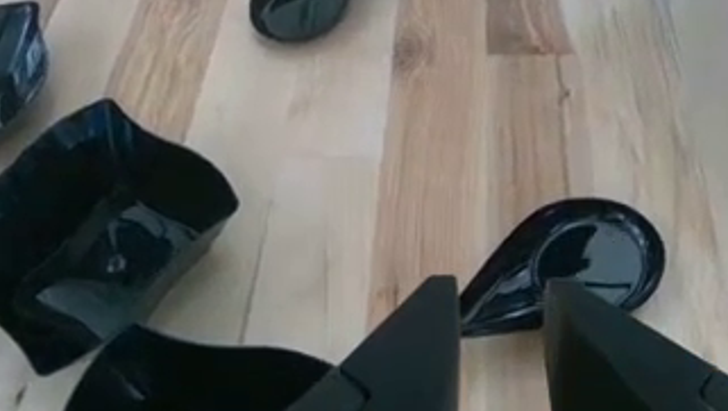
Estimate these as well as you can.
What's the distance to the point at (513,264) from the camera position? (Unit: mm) 257
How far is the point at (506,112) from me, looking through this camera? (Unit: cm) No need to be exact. 32
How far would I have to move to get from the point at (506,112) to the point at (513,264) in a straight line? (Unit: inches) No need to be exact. 3
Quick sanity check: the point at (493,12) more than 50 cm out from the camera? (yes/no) no
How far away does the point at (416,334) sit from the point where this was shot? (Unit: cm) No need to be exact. 8
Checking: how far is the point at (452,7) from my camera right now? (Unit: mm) 357
